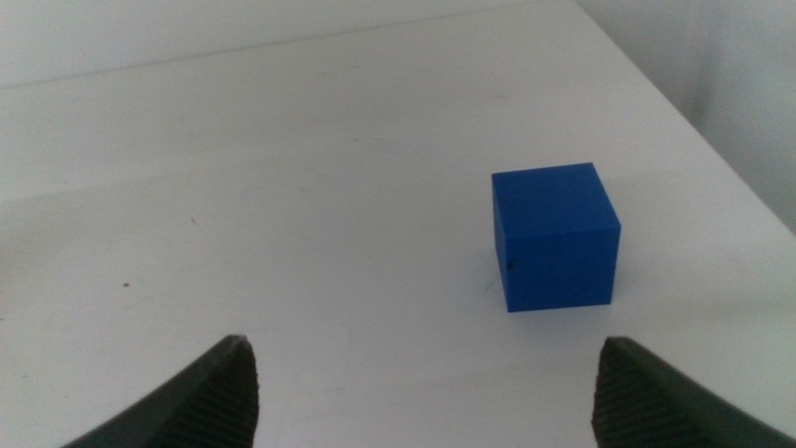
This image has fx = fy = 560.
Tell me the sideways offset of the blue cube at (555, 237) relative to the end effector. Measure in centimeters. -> right by 6.2
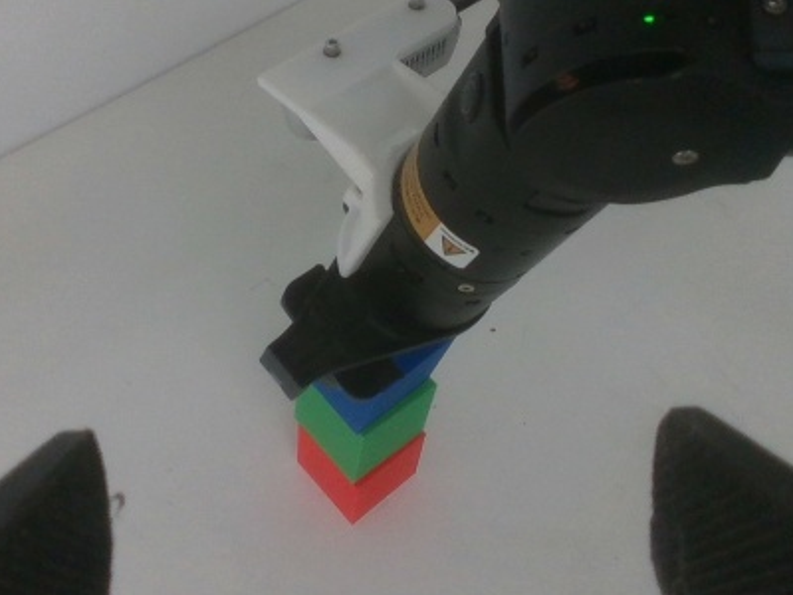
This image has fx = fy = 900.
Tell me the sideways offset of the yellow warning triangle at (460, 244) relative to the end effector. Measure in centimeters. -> right by 2.7
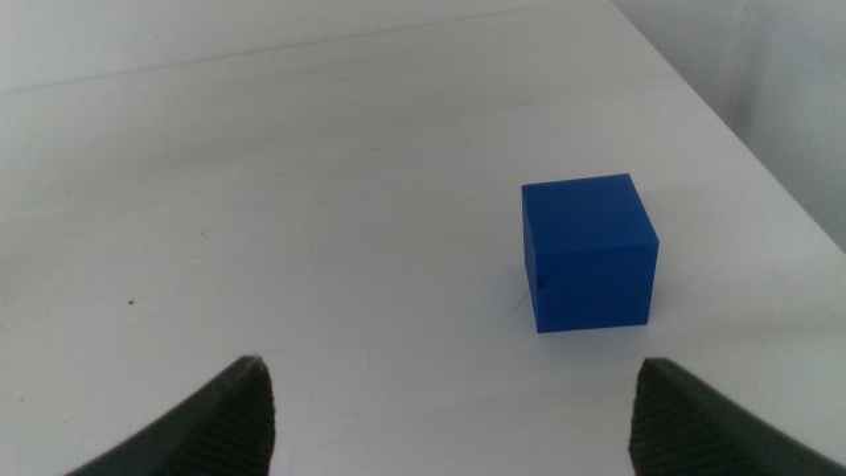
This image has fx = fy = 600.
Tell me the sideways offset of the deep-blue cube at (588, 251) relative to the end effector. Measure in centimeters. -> right by 6.1
